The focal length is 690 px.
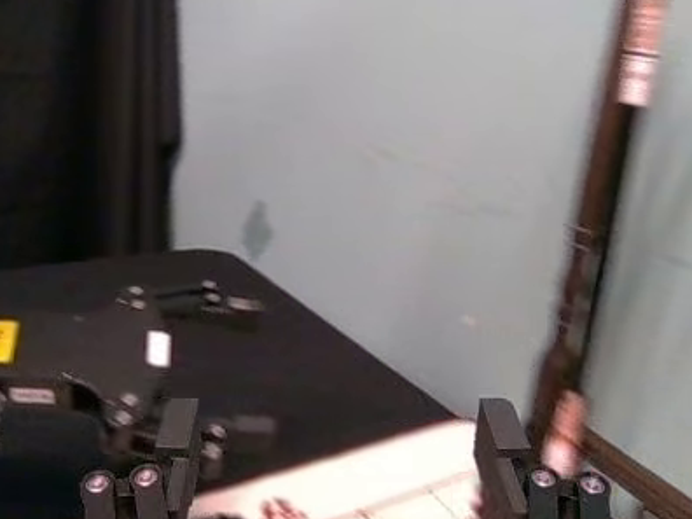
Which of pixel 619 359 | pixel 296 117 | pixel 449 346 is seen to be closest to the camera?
pixel 619 359

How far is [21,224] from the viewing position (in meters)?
0.946

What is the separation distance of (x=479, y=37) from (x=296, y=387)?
0.323 meters

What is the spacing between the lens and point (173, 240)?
1.092 meters

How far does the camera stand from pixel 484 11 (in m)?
0.523

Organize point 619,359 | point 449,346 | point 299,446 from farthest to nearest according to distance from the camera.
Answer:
1. point 449,346
2. point 299,446
3. point 619,359

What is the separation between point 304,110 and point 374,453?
0.382m

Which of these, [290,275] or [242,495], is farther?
[290,275]

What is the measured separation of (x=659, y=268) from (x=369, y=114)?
0.314 metres

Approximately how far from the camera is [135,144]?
0.965 meters

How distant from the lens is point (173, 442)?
14.8 centimetres

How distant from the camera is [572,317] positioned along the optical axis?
346 millimetres

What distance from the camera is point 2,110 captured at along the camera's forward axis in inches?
34.51

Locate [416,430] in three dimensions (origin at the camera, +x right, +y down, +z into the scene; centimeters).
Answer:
(5.4, 13.2, 55.0)

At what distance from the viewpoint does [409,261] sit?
62.5cm

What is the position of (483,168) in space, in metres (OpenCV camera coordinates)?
(0.107, -0.072, 0.543)

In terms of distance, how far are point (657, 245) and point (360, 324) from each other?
0.325m

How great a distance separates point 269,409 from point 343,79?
329 mm

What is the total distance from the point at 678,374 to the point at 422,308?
0.231 metres

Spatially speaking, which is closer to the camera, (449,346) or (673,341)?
(673,341)

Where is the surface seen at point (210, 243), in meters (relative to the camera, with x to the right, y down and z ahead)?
(-0.194, -0.023, 0.979)

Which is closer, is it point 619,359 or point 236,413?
point 619,359

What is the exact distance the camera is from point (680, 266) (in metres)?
0.421
